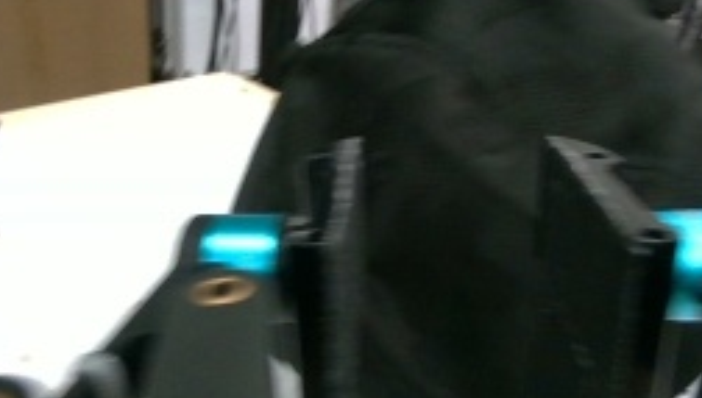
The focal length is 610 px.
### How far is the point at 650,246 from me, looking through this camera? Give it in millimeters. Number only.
73

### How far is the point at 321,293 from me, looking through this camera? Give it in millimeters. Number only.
81

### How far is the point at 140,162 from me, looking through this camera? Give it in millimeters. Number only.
595

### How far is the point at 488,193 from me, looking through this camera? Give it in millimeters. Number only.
171

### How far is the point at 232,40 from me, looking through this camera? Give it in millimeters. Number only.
1622

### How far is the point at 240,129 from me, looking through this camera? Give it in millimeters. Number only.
684

